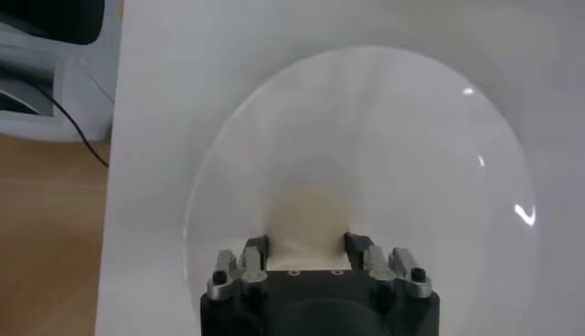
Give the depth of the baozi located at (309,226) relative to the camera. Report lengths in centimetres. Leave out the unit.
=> 26.0
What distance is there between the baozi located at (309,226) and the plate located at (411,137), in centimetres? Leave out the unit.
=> 11.9
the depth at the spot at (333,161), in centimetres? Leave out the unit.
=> 25.2
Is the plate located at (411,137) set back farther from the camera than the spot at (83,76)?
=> No
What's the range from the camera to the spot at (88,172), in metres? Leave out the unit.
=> 0.937
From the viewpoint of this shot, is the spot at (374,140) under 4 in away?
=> No
